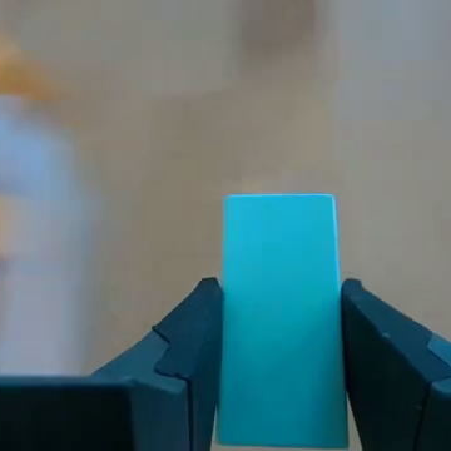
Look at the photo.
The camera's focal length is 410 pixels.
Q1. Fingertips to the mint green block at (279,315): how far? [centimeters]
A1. 1.6 centimeters.

